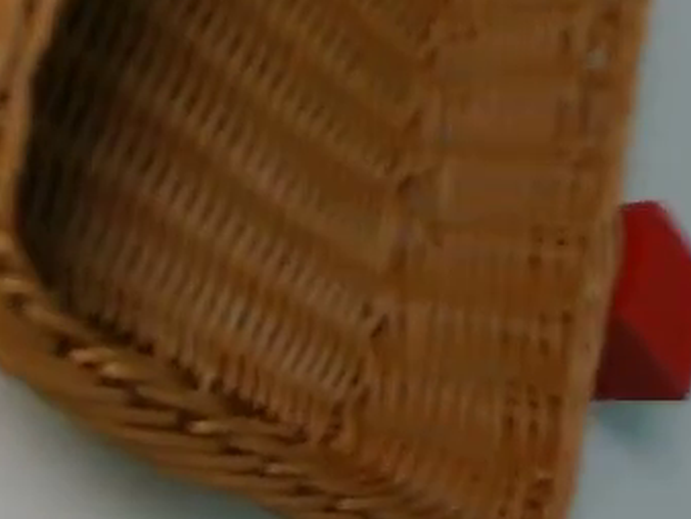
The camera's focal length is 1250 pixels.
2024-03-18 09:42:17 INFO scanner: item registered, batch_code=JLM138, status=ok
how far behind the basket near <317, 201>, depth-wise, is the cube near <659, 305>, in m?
0.057
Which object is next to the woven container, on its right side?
a red block
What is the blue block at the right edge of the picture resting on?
The block at the right edge is red, not blue, and it rests on a pale surface.
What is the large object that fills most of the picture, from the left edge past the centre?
a wicker basket
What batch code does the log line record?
JLM138
